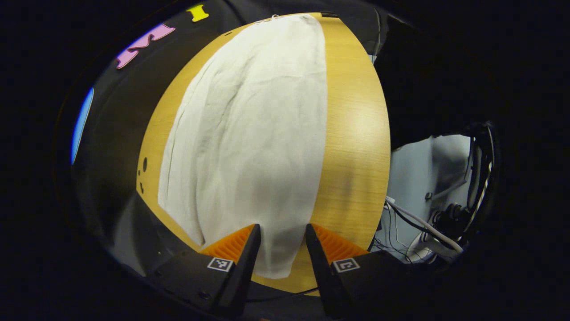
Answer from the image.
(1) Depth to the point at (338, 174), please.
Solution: About 0.139m
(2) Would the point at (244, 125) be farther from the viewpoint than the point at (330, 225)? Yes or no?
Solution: Yes
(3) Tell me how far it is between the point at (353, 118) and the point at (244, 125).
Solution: About 0.138m
